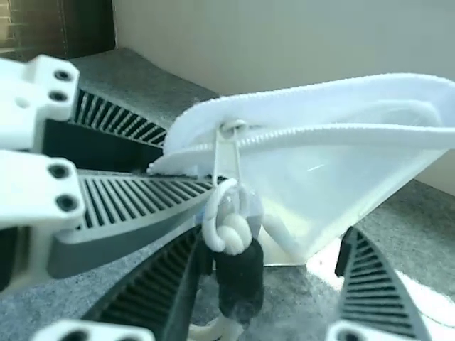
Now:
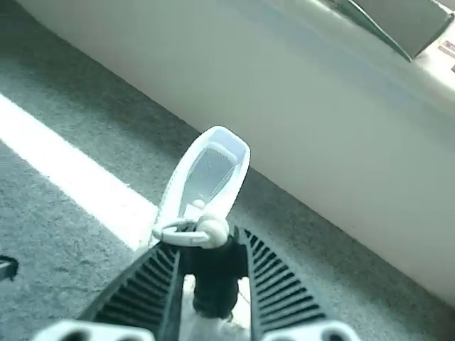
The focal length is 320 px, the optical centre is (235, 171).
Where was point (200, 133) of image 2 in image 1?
hidden
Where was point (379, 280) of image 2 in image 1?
out of view
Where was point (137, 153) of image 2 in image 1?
hidden
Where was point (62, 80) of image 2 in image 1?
[178, 98]
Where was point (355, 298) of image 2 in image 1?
out of view
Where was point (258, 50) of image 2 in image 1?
[378, 10]
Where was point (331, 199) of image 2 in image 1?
out of view
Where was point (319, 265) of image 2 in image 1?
out of view
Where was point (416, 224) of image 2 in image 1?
out of view
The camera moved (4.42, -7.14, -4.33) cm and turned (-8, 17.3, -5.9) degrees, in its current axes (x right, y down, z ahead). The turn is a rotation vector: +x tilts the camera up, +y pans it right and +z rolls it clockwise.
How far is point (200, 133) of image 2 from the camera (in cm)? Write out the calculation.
In image 1: hidden, so can't triangulate
Depth ≈ 58.1 cm
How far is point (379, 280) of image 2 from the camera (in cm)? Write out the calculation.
In image 1: out of view, so can't triangulate
Depth ≈ 49.4 cm
